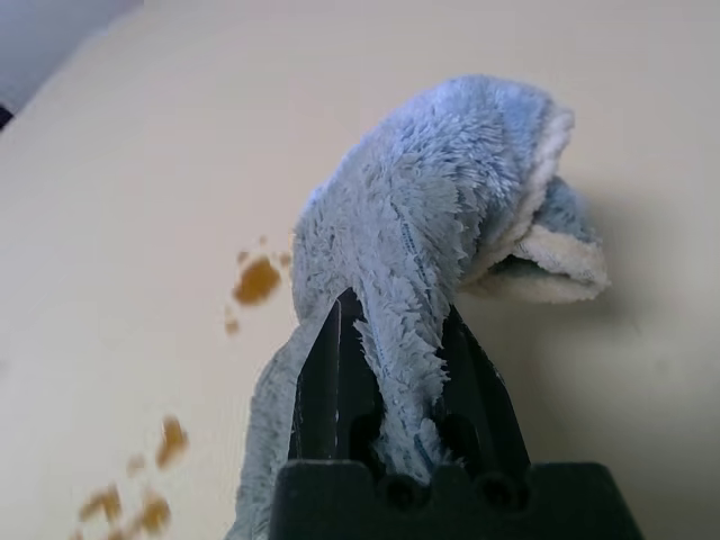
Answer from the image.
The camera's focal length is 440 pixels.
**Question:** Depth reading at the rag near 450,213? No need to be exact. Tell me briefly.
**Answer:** The distance from the camera to the rag near 450,213 is 0.10m.

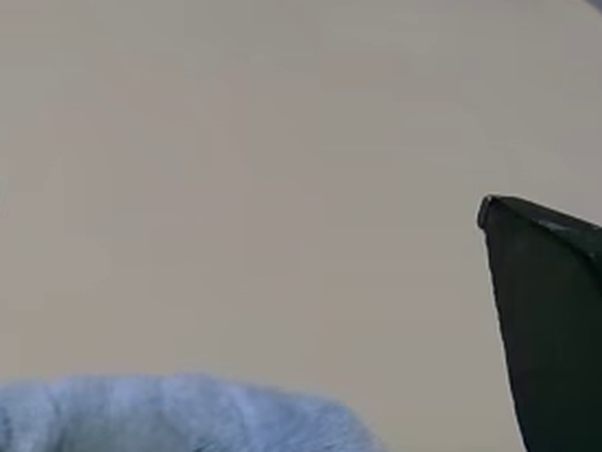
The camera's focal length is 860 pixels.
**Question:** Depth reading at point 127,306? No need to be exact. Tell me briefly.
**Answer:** The distance from the camera to point 127,306 is 0.25m.

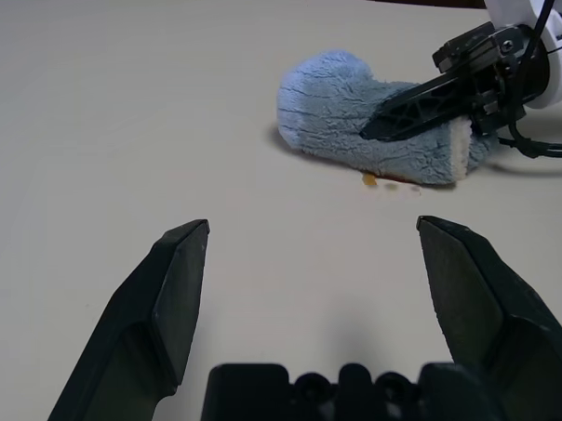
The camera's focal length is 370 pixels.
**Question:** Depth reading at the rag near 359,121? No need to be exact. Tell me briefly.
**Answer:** The distance from the camera to the rag near 359,121 is 0.27m.

